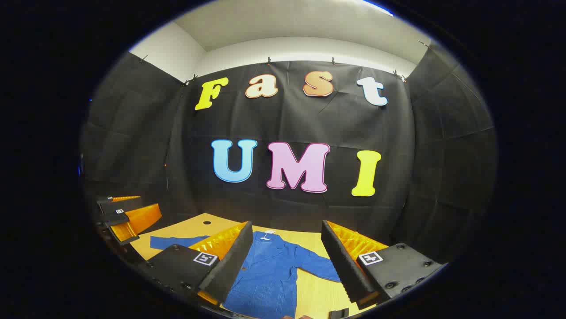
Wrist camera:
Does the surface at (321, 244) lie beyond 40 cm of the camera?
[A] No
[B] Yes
[B]
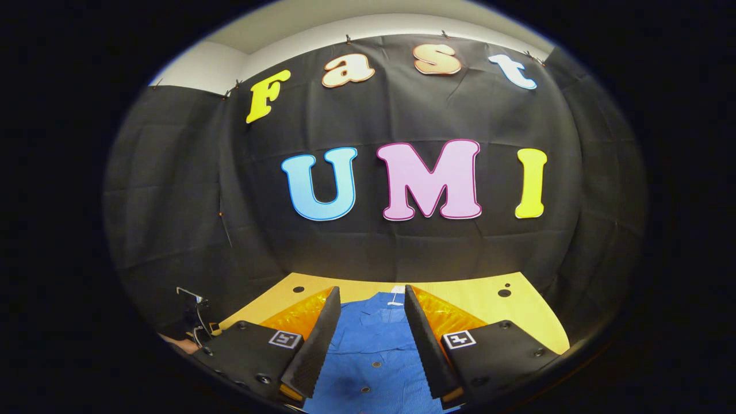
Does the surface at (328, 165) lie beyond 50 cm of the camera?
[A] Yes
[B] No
[A]
